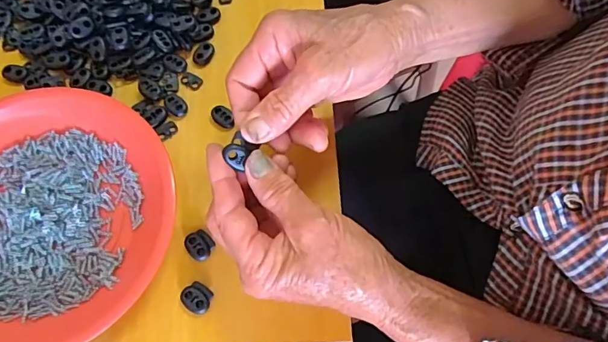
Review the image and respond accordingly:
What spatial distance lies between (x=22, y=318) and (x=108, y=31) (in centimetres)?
23.1

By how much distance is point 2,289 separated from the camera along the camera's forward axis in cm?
32.1

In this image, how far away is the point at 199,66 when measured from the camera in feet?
1.297

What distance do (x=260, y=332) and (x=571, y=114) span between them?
0.820 ft

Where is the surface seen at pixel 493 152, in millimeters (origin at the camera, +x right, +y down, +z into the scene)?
(153, -15, 375)

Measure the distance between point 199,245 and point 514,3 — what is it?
28.2cm

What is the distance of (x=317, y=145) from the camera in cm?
29.2

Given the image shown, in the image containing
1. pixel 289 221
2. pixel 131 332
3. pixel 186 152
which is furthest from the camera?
pixel 186 152

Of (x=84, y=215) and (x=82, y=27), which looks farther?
(x=82, y=27)

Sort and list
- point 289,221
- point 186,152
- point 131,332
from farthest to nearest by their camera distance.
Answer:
point 186,152
point 131,332
point 289,221

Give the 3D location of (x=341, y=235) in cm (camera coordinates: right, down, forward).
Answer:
(2.2, 3.7, 26.5)

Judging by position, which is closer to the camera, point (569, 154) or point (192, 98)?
point (569, 154)

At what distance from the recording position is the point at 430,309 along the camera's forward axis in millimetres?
279

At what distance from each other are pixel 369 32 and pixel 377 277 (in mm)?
144

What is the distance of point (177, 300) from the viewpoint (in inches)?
12.96

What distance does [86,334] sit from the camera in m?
0.295

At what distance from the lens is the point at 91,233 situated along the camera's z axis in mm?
337

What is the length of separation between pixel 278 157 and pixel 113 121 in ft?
0.479

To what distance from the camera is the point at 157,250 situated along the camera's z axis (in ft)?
1.035

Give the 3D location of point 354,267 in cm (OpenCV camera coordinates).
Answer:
(2.9, 5.5, 26.2)

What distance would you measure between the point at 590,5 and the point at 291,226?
280 mm

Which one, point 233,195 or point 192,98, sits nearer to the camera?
point 233,195

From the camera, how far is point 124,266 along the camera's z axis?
327 mm
